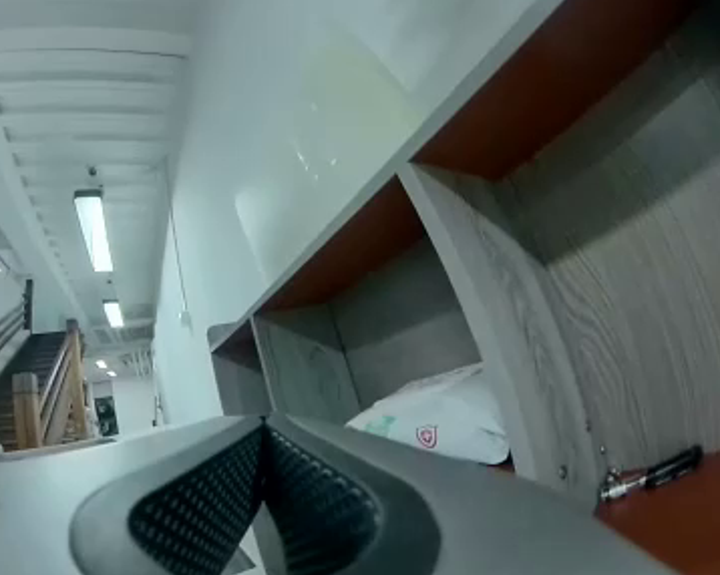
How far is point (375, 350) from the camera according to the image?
42.2cm

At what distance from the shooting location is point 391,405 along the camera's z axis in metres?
0.267

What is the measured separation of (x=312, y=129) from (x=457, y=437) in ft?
1.561

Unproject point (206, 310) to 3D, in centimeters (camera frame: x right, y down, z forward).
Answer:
(-63.4, 10.6, 115.4)

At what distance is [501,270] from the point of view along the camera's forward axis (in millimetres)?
199

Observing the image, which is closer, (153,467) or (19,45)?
(153,467)

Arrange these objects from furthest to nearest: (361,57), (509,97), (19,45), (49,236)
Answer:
(49,236) → (19,45) → (361,57) → (509,97)

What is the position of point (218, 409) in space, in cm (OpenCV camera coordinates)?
(-58.5, 54.4, 117.0)

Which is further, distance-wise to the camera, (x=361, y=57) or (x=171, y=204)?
(x=171, y=204)

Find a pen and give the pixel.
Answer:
[648, 475]

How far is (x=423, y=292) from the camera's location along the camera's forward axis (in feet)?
1.166

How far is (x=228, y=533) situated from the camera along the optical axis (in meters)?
0.080

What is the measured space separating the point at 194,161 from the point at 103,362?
4.425 m

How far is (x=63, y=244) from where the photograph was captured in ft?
6.608

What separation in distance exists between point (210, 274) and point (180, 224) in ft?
2.086

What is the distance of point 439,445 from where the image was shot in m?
0.217

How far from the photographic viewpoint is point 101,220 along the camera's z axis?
5.240 feet

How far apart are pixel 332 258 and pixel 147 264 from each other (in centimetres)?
363.2
